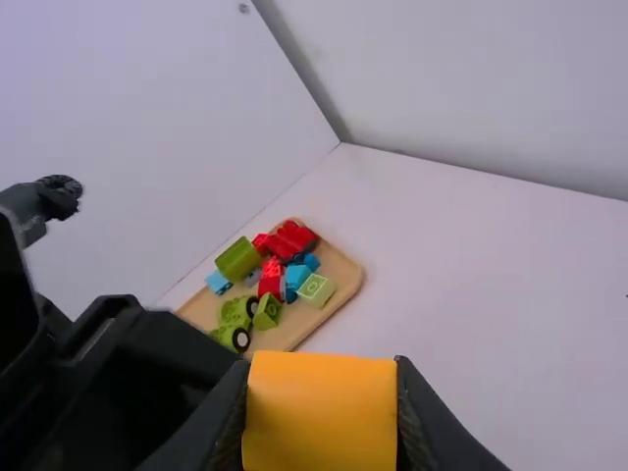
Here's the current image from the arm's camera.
Q1. how much further is the surface at [251, 190] than the surface at [26, 98] from the cam
I need it in cm. Leave out the unit.
A1. 19.6

Q2. In terms of distance to the camera, which is greater: the surface at [494, 76] or the surface at [53, 69]?
A2. surface at [53, 69]

Q3. which is deeper the surface at [101, 114] or the surface at [576, 291]
A3. surface at [101, 114]

